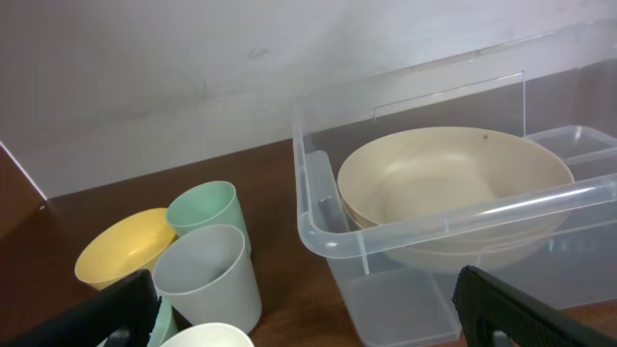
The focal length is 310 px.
If you read the photo like a line of English text, does the green cup come before or after the middle?
A) before
B) after
A
In the camera's view, shifting the gripper which way, right or left, would widen the sideways gap to the green cup?
A) left
B) right
B
